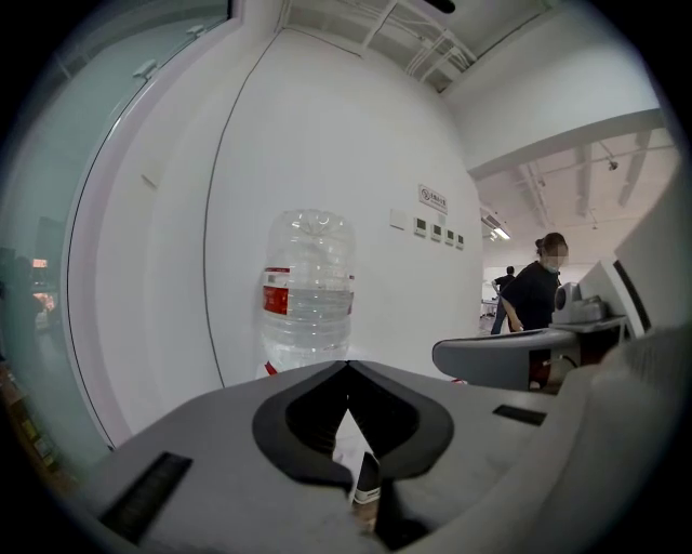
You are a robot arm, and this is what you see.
**Depth reading at the bottle at pixel (308, 287), in mm? Leave out the unit.**
354

**Tell me how far into the scene the wall sign at pixel (435, 197) sits, measured from the camera. In mm, please. Leave out the unit.**
897

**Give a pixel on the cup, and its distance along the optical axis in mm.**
Can't see any cup.

**Estimate the distance from the camera to the surface at (448, 241). In mm, please. Leave out the unit.**
937

**how far away is the surface at (435, 196) from the camera in this shot
In mm, please. Leave out the unit.**
897

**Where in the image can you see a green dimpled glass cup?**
Not found.

